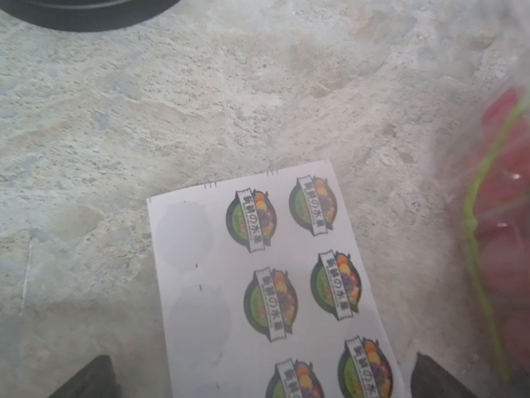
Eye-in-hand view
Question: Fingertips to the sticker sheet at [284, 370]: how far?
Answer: 0.010 m

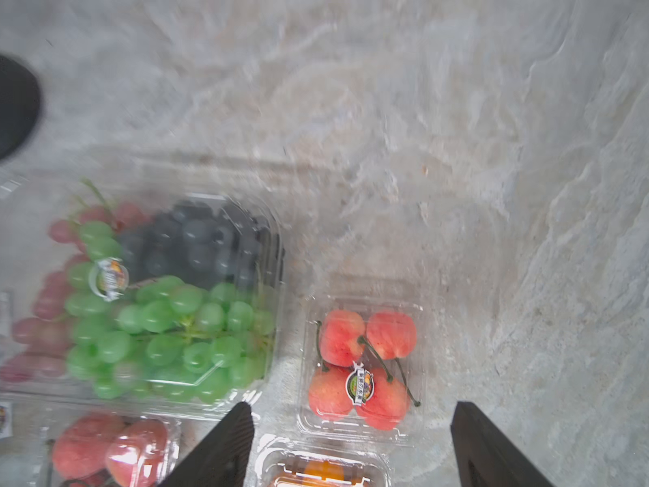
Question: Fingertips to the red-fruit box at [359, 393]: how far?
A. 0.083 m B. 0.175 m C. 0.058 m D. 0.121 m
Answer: D.

